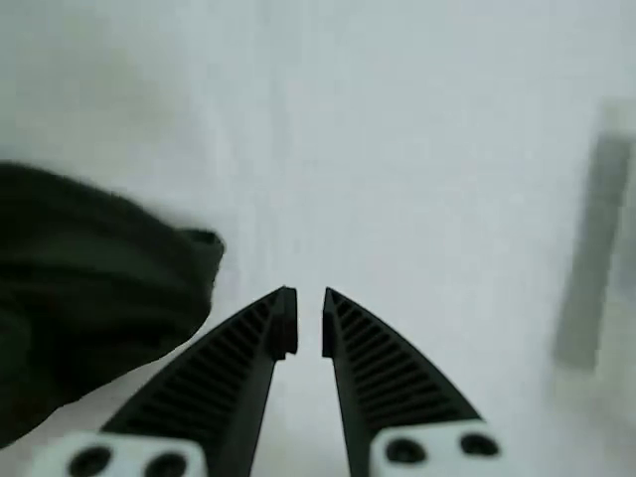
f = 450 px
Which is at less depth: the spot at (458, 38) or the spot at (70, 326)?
spot at (458, 38)
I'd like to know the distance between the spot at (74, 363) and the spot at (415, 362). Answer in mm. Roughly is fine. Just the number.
187
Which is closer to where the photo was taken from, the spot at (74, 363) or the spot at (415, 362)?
spot at (415, 362)
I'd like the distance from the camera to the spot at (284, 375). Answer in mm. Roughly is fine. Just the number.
237
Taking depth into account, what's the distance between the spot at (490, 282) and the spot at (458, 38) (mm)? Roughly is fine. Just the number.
112
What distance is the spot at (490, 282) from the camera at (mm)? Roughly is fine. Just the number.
219
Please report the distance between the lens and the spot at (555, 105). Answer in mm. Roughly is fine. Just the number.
190
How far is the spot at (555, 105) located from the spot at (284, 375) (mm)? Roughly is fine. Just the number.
180
